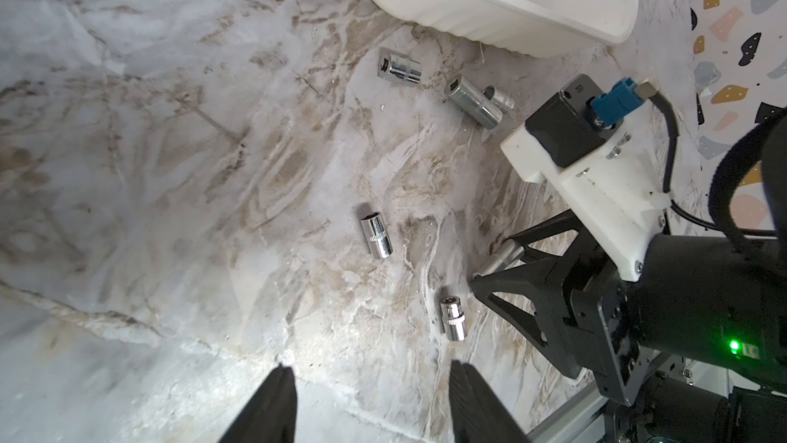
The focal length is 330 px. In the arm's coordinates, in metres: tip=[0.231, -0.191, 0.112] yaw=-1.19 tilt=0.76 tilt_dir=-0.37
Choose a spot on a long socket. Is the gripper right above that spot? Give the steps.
Long socket: pixel (460, 91)
Spot straight below the gripper: (275, 304)
Gap right in the image ≈ 0.122 m
Gap up in the image ≈ 0.125 m
Image right, in the arm's axes = (cos(yaw), sin(yaw)) = (cos(-1.19), sin(-1.19)) = (0.372, -0.928)
Image up, in the arm's axes = (-sin(yaw), cos(yaw)) = (0.928, 0.372)
Move = gap right × image right + gap up × image up = 0.122 × (0.372, -0.928) + 0.125 × (0.928, 0.372) = (0.161, -0.067) m
Target = tip + move = (0.231, -0.191) + (0.161, -0.067) = (0.392, -0.258) m
Distance to move = √(0.161² + (-0.067)²) = 0.174 m
Lined up (within 0.02 m)? 0.174 ≥ 0.02, so no
